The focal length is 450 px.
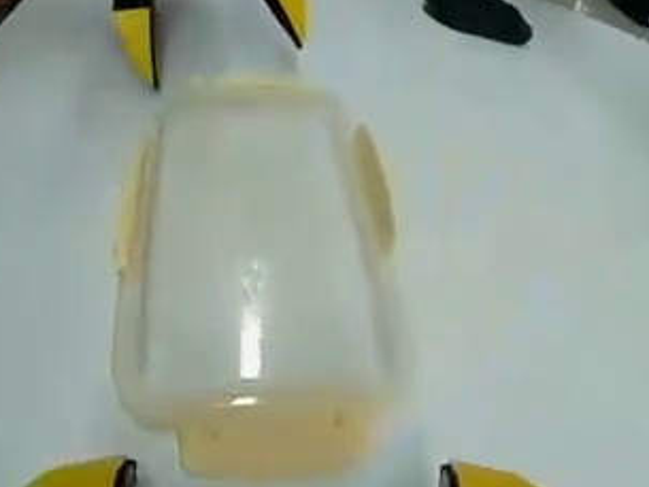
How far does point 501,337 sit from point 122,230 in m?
0.173

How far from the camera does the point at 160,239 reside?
0.185 meters

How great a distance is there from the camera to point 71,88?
0.239m

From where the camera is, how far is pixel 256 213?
200mm

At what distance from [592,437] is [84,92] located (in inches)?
13.06

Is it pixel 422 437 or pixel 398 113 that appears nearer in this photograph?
pixel 422 437

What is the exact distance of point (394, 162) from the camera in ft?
0.769

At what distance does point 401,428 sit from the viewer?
0.155 metres

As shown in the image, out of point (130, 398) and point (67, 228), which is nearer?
point (130, 398)

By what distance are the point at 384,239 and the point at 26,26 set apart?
33.9 centimetres

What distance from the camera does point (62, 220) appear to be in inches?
7.20

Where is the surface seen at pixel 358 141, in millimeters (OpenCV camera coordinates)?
(19, -55, 239)

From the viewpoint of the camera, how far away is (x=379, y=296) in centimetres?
18.5

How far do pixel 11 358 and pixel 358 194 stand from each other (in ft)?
0.566

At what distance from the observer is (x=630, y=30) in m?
2.759

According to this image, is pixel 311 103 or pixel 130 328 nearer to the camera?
pixel 130 328

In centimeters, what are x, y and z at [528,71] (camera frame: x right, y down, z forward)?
(17.4, -14.3, 32.9)

